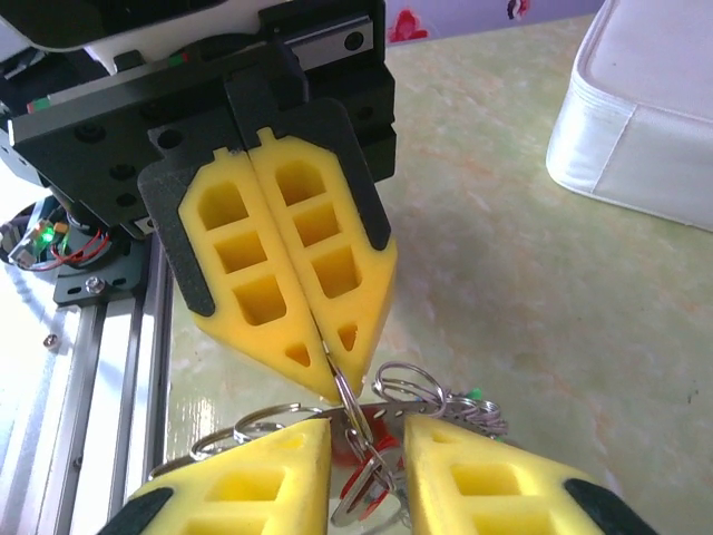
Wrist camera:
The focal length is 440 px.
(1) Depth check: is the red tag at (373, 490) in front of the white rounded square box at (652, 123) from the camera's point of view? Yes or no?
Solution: Yes
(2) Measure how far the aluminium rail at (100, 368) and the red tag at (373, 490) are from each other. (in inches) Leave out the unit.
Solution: 10.7
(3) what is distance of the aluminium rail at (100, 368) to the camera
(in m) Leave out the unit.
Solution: 0.310
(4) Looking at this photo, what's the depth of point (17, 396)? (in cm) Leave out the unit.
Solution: 29.9
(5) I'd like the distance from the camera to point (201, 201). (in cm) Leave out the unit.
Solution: 10.1
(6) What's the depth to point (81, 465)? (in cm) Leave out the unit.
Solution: 27.1
